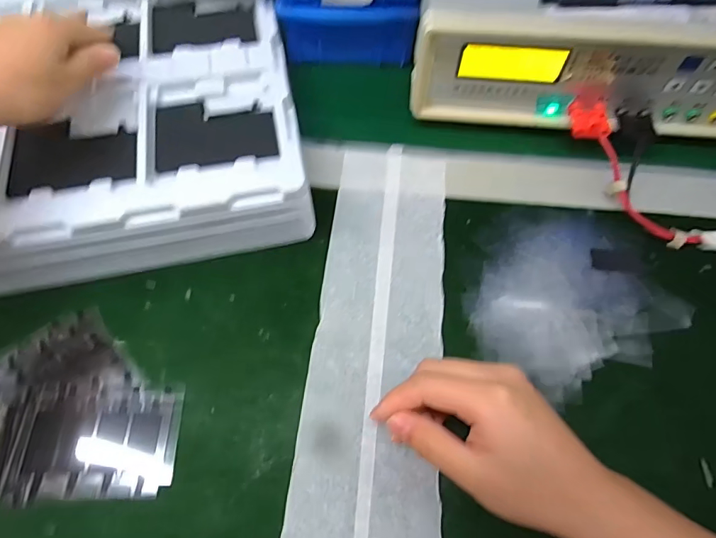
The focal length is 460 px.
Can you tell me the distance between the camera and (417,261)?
1.143 feet

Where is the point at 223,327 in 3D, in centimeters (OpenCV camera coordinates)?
(-9.6, 4.1, 32.5)

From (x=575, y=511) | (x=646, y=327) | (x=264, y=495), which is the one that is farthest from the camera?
(x=646, y=327)

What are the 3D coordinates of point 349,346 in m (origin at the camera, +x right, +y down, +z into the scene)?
(-0.006, 0.054, 0.320)

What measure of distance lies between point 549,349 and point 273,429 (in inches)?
7.58

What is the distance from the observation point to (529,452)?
21.7cm

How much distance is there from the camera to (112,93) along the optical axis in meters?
0.343

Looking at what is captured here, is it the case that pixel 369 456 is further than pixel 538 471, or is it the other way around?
pixel 369 456

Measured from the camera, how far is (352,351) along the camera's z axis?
31.9cm

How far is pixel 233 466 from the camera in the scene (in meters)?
0.284

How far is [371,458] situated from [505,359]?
111 millimetres

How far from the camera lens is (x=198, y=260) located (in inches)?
13.55

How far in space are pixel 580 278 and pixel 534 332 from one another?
0.192 ft

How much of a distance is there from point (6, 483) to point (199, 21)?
1.229 ft

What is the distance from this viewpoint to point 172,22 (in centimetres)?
38.9

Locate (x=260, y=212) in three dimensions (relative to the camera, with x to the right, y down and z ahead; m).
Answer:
(-0.067, -0.039, 0.312)

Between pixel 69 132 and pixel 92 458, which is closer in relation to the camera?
pixel 92 458

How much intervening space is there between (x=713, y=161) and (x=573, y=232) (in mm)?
164

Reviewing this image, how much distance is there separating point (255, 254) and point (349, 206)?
85mm

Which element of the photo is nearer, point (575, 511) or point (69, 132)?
point (575, 511)

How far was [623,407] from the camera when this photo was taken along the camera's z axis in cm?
30.3

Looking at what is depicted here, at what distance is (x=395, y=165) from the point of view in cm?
38.7

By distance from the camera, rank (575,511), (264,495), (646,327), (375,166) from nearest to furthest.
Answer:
(575,511)
(264,495)
(646,327)
(375,166)
